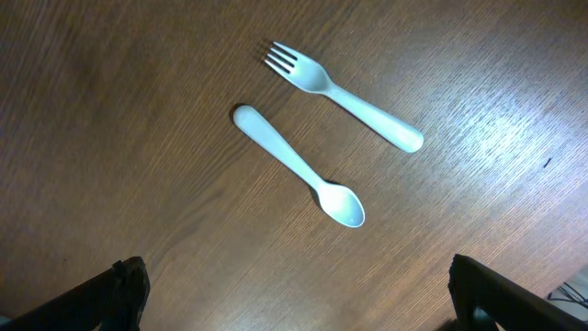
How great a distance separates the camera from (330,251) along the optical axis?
31.9cm

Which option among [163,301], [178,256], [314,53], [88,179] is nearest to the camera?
[314,53]

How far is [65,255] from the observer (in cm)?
31.6

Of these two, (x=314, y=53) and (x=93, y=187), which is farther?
(x=93, y=187)

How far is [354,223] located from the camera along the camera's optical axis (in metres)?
0.30

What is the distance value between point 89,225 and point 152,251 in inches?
2.68

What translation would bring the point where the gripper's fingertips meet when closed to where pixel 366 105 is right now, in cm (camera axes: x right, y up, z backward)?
(6.6, 8.7, -16.6)

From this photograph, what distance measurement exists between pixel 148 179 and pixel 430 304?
1.122 feet

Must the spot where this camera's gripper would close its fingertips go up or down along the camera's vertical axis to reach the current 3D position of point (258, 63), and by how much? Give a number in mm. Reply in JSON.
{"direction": "up", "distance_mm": 120}

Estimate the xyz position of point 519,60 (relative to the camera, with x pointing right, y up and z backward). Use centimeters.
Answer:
(19.9, 9.1, -25.7)

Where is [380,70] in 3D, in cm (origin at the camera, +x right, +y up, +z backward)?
(7.7, 8.1, -25.7)

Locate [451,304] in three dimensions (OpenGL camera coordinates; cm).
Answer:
(18.9, -16.5, -34.8)

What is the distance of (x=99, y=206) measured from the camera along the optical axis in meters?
0.30

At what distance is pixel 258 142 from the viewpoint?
272 millimetres

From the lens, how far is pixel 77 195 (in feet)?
0.96

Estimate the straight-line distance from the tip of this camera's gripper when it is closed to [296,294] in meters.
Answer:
0.27

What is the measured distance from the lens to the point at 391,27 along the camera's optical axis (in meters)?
0.25

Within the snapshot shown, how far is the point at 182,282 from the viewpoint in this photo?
33.0 cm

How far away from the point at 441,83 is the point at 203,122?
0.21 metres

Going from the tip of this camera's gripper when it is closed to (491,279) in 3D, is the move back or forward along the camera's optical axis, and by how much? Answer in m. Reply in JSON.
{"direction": "back", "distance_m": 0.019}

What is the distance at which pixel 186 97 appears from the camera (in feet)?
0.86

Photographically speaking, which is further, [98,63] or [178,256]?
[178,256]

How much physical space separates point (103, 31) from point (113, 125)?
7.9 centimetres

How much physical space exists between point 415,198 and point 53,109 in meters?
0.35

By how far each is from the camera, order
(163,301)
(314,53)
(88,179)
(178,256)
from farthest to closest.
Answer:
(163,301), (178,256), (88,179), (314,53)

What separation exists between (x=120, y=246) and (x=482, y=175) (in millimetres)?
378

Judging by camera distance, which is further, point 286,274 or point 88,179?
point 286,274
